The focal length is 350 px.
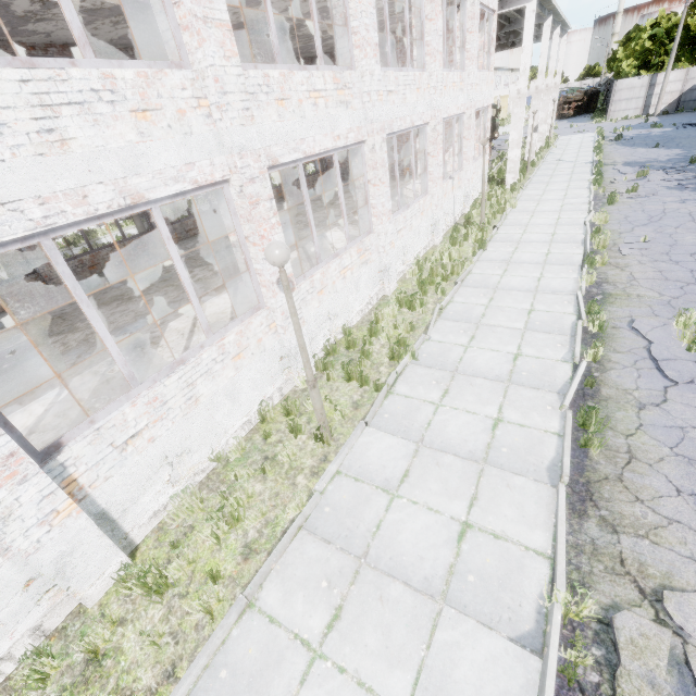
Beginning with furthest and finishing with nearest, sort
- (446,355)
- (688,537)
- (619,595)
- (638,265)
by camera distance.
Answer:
1. (638,265)
2. (446,355)
3. (688,537)
4. (619,595)

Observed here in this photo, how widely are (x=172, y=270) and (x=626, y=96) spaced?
50.5 metres

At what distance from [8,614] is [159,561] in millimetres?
1471

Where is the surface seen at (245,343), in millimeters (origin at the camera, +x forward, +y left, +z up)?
(6086, 1797, 86)

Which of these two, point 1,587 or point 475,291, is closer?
point 1,587

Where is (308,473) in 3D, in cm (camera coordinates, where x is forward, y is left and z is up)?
(554, 63, -200)

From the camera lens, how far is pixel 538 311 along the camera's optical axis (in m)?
8.48

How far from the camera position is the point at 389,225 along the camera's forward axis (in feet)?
31.8

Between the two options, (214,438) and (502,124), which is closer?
(214,438)

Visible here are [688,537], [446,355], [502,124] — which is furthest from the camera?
[502,124]

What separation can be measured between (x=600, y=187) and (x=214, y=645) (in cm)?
2190

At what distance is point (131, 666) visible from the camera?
379 centimetres

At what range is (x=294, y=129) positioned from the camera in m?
6.23

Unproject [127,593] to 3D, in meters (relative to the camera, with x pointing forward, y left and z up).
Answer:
(4.43, 2.80, -3.12)

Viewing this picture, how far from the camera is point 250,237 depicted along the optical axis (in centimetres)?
577

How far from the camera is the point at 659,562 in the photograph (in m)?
3.85

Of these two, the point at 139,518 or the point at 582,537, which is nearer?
the point at 582,537

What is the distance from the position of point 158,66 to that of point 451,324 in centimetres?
712

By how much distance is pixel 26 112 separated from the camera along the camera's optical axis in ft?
10.7

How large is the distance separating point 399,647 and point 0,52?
55.4ft

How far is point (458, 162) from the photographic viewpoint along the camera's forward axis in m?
15.7

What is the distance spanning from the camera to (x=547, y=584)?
151 inches

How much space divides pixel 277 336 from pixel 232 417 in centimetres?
172
